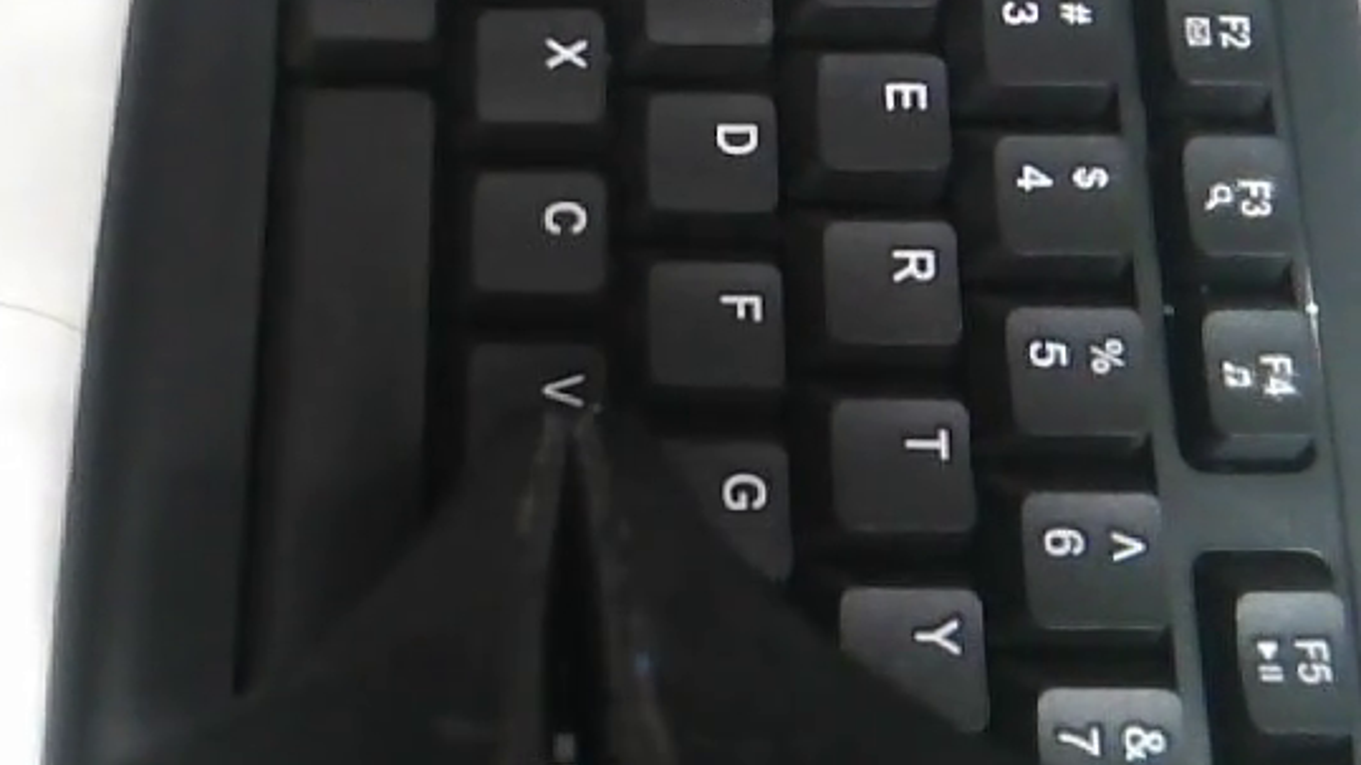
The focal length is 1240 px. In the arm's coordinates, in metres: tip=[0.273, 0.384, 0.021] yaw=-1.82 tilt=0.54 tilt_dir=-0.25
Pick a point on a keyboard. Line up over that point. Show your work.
Keyboard: pixel (814, 66)
Spot straight below the gripper: (564, 564)
Offset right in the picture ≈ 0.027 m
Offset up in the picture ≈ 0.052 m
Picture right, in the arm's axes = (cos(yaw), sin(yaw)) = (cos(-1.82), sin(-1.82)) = (-0.247, -0.969)
Picture up, in the arm's axes = (-sin(yaw), cos(yaw)) = (0.969, -0.247)
Move = offset right × picture right + offset up × picture up = 0.027 × (-0.247, -0.969) + 0.052 × (0.969, -0.247) = (0.044, -0.039) m
New position = tip + move = (0.273, 0.384) + (0.044, -0.039) = (0.317, 0.345) m
Length of the move = √(0.044² + (-0.039)²) = 0.059 m
Lined up to begin with (within 0.02 m)? 0.059 ≥ 0.02, so no
